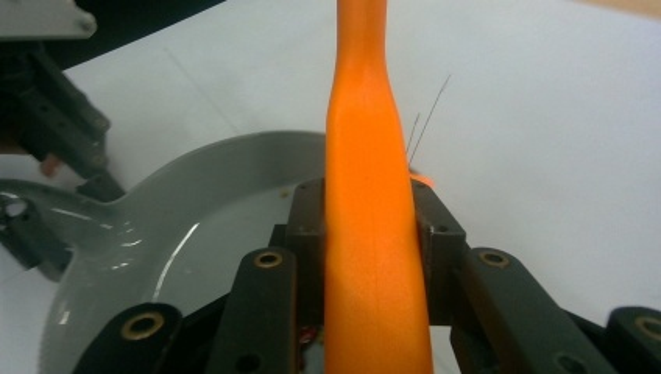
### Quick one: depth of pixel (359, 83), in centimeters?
11.1 centimeters

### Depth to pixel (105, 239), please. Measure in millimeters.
179 millimeters

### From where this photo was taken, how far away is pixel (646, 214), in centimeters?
16.5 centimeters

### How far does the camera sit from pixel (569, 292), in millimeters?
148 millimeters

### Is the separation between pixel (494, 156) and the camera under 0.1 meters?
no

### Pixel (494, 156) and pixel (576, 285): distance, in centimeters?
8.2 centimeters

